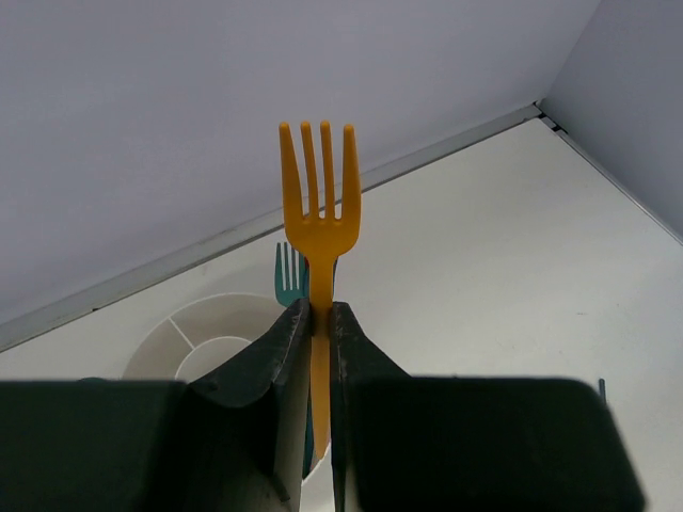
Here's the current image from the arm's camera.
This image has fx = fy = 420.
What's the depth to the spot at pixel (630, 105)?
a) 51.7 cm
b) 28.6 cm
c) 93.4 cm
a)
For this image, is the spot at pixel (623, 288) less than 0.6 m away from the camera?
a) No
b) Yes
b)
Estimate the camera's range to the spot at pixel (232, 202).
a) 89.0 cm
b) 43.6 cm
b)
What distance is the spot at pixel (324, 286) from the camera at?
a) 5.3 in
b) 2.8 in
a)
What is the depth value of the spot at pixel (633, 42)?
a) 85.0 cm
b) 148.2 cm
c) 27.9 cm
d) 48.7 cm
d)
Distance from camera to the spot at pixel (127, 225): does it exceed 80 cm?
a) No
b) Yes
a)
